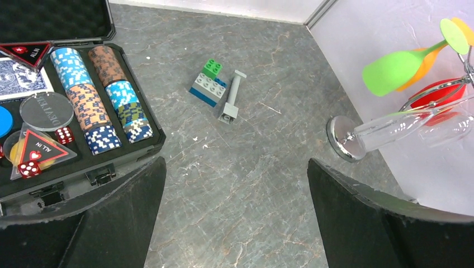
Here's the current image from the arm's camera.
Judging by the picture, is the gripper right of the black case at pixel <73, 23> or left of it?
right
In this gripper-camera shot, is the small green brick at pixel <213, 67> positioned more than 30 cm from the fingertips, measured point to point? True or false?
true
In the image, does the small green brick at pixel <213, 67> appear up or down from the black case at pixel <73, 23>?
down
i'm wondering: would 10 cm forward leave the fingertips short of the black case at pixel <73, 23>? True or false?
true
